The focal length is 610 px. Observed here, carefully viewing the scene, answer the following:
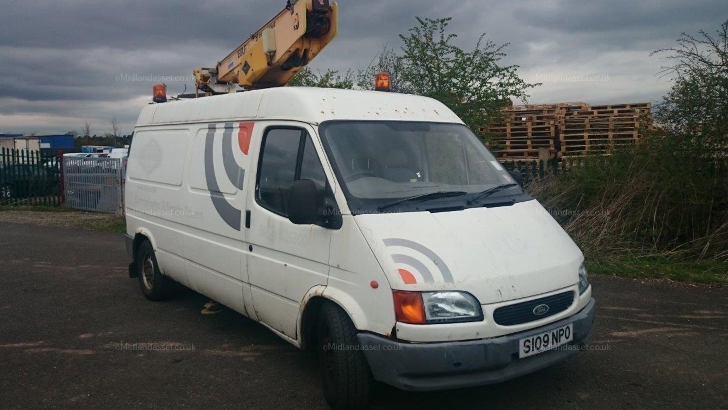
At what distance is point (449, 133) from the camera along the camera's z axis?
520 centimetres

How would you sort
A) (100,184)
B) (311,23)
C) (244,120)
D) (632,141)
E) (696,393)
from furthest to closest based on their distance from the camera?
1. (100,184)
2. (632,141)
3. (311,23)
4. (244,120)
5. (696,393)

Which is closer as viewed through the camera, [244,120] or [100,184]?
[244,120]

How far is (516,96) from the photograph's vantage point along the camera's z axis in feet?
37.7

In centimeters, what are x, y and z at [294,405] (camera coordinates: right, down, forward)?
(-49, 140, 427)

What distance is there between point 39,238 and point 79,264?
3013mm

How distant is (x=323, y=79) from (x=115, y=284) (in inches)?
358

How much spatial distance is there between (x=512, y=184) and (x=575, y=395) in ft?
5.49

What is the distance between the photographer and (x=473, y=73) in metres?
11.4

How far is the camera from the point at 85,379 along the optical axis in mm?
4825

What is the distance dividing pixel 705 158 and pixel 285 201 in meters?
7.04

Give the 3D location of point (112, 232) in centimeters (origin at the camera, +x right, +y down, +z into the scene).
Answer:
(-511, 57, 1244)

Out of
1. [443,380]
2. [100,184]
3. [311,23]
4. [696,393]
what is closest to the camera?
[443,380]

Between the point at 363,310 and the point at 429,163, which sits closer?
the point at 363,310

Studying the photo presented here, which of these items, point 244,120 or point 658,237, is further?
point 658,237

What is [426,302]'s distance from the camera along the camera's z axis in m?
3.63

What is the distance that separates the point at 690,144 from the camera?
901 centimetres

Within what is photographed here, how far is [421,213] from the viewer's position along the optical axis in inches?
161

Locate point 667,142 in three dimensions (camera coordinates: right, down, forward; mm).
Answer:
(4614, -944, 9288)

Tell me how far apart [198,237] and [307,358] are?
161 cm

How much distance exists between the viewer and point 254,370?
16.3 feet

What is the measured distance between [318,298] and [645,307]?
4.02m

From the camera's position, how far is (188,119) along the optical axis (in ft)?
20.6
